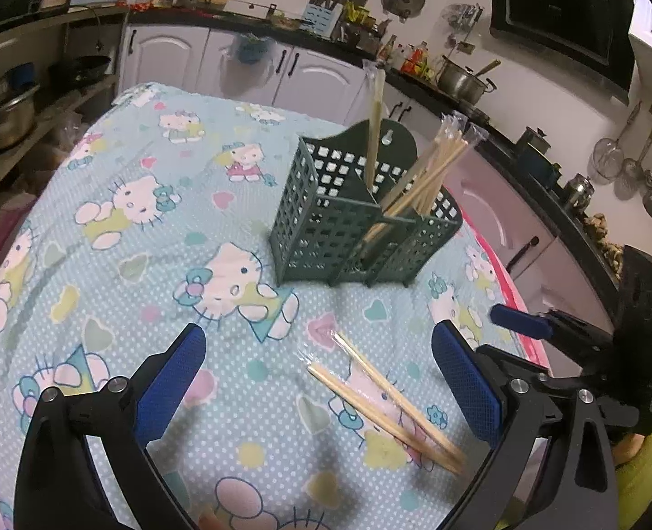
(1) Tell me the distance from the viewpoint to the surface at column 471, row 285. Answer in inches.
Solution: About 15.8 inches
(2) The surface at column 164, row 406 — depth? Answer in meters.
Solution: About 0.072 meters
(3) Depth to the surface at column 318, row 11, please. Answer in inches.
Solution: About 47.5 inches
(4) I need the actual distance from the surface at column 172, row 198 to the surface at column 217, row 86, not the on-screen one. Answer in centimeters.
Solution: About 115.8 centimeters
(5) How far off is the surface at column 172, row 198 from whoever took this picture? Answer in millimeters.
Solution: About 278 millimeters
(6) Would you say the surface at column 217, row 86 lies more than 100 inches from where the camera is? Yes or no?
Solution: No
